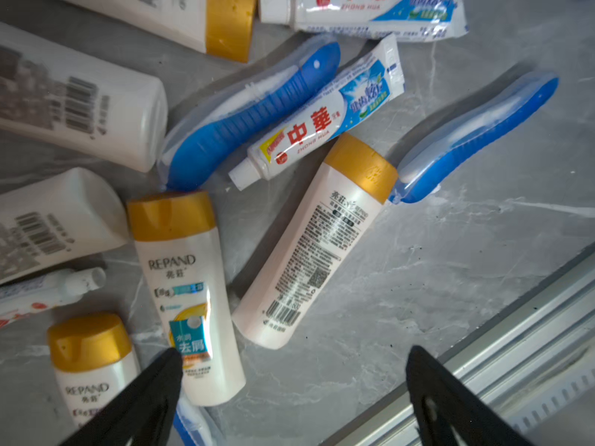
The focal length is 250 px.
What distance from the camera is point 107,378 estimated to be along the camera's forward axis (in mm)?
138

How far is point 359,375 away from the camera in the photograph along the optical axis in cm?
19.9

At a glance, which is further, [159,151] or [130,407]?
[159,151]

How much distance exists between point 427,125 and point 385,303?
0.377 feet

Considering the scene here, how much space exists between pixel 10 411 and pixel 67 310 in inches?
3.27

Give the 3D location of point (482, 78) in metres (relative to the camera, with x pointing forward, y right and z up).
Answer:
(0.147, 0.109, 0.080)

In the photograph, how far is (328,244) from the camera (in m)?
0.136

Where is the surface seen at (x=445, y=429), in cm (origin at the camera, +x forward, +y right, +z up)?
(8.1, 4.8, -6.2)

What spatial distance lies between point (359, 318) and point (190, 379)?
0.375ft

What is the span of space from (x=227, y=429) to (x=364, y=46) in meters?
0.261

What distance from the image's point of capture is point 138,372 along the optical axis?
0.154m

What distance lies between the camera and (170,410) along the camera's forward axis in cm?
8.4

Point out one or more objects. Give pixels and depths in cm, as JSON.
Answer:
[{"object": "metal rail", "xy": [526, 348], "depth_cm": 22.2}]

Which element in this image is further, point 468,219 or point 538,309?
point 538,309

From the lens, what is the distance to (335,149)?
5.21 inches

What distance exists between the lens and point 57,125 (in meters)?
0.098

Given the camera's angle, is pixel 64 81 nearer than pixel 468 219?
Yes

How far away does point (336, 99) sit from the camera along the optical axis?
0.129 meters
